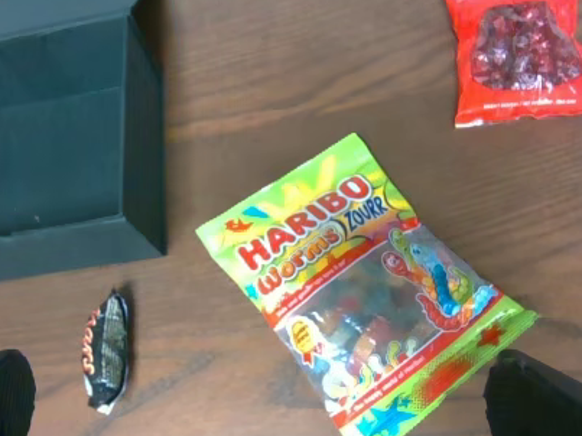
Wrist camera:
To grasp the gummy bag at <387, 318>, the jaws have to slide right.
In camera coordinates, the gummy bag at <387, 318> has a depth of 0.29m.
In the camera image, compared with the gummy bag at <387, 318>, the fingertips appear lower.
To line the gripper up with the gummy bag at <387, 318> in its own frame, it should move 0.08m to the right and 0.11m down.
